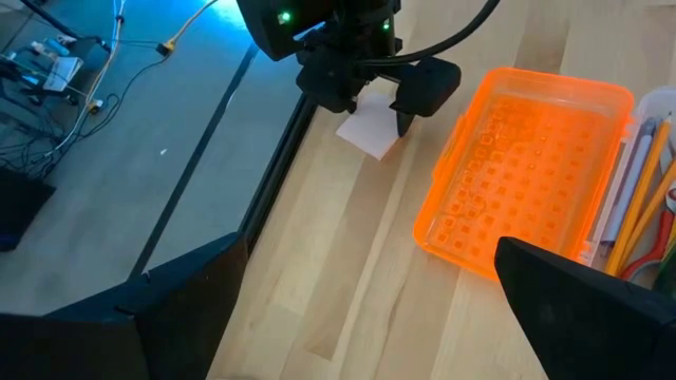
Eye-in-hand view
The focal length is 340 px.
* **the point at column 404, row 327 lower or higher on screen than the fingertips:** lower
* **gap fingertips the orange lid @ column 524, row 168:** 29.7 centimeters
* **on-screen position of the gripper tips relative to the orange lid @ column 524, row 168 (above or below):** below
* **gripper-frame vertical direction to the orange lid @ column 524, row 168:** down
